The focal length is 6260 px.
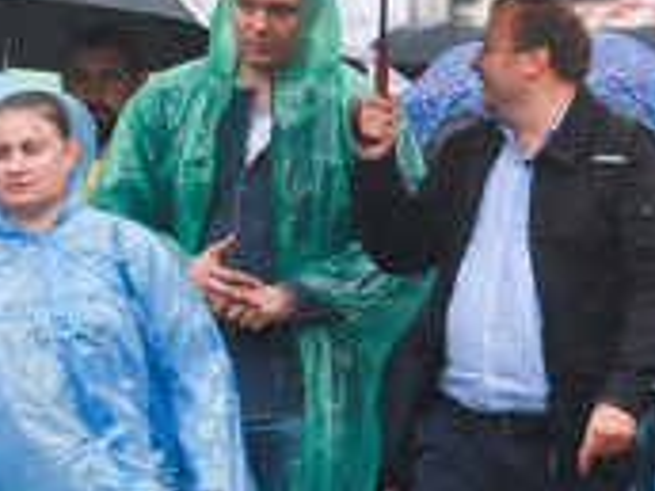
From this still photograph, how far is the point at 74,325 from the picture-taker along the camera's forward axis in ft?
40.2

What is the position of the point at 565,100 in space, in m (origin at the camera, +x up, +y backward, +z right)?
(0.30, -13.12, 0.50)

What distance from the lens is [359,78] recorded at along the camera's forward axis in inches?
563

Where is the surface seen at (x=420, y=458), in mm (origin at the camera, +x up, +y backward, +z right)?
(-445, -13089, 194)

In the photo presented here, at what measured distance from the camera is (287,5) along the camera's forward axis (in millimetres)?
13972

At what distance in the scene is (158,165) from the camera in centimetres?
1409

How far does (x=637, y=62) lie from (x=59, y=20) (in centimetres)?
226

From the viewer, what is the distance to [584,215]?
1292 cm

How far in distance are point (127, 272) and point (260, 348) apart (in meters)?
1.46

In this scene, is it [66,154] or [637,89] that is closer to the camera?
[66,154]

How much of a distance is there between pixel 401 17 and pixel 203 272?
89.2ft

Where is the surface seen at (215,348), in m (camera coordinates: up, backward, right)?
(-0.20, -12.41, -0.22)

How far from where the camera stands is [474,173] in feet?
43.1

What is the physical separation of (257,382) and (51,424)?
1.69m

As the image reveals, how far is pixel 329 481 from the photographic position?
13811 mm

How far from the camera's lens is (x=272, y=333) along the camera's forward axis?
13.8 metres

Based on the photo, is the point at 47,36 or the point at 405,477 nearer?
the point at 405,477

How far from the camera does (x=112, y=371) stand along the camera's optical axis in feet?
40.3

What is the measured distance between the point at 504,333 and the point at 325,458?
1026mm

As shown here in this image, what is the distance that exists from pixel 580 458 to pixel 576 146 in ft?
2.28

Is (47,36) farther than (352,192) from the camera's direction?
Yes
